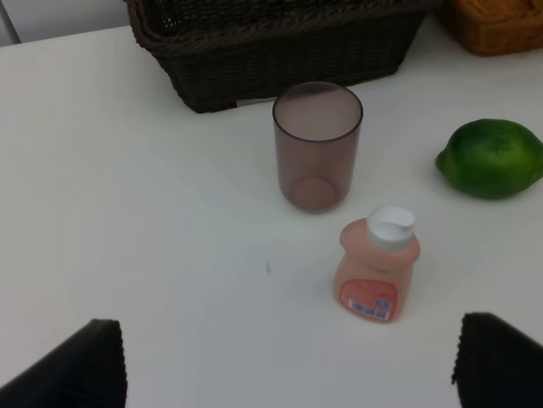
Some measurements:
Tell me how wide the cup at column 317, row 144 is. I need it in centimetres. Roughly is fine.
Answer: 6
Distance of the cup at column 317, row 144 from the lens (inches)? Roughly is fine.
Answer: 15
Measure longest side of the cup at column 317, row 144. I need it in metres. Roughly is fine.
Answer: 0.11
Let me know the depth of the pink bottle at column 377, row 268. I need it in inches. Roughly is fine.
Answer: 13
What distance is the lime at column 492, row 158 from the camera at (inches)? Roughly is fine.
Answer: 17
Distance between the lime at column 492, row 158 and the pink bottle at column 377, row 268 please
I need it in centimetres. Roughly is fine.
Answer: 16
